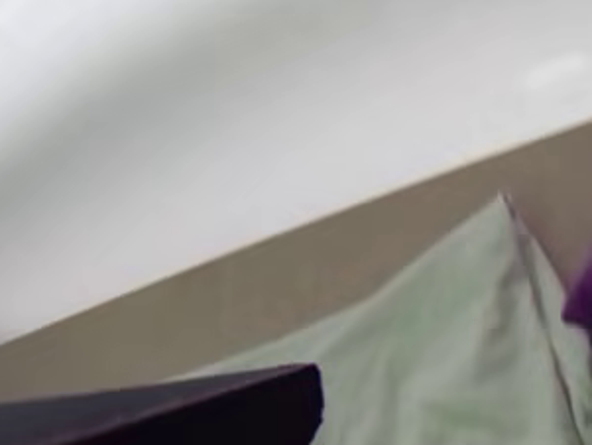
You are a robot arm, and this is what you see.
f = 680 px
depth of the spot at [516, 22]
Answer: About 40.8 cm.
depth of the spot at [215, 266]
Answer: About 48.7 cm.
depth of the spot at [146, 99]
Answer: About 45.6 cm.
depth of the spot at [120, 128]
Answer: About 47.7 cm.
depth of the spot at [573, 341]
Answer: About 32.4 cm.
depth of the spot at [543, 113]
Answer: About 47.5 cm.
